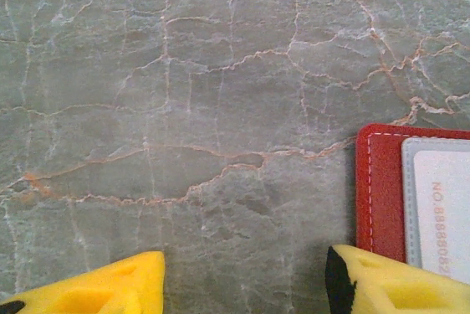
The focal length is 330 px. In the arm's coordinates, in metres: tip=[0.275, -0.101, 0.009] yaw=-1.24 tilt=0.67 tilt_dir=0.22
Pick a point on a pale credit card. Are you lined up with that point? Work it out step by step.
Pale credit card: at (465, 217)
Where the gripper would land if lowered straight down: (246, 262)
Error right in the image ≈ 0.062 m
Error up in the image ≈ 0.011 m
Image right, in the arm's axes = (cos(yaw), sin(yaw)) = (cos(-1.24), sin(-1.24)) = (0.325, -0.946)
Image up, in the arm's axes = (-sin(yaw), cos(yaw)) = (0.946, 0.325)
Move = error right × image right + error up × image up = 0.062 × (0.325, -0.946) + 0.011 × (0.946, 0.325) = (0.031, -0.055) m
New position = tip + move = (0.275, -0.101) + (0.031, -0.055) = (0.306, -0.156) m
Distance to move = √(0.031² + (-0.055)²) = 0.063 m
Lined up (within 0.02 m)? 0.063 ≥ 0.02, so no
